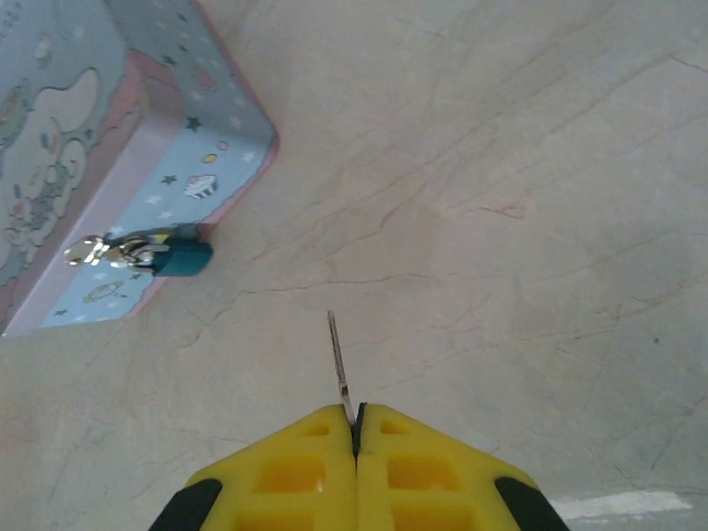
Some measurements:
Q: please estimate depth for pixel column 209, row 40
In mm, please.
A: 225
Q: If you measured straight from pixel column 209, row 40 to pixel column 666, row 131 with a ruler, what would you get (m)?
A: 0.208
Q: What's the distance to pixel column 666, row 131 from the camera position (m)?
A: 0.135
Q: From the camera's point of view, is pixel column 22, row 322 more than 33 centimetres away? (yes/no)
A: No
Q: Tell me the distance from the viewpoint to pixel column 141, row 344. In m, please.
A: 0.285
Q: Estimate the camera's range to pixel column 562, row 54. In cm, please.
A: 15.0
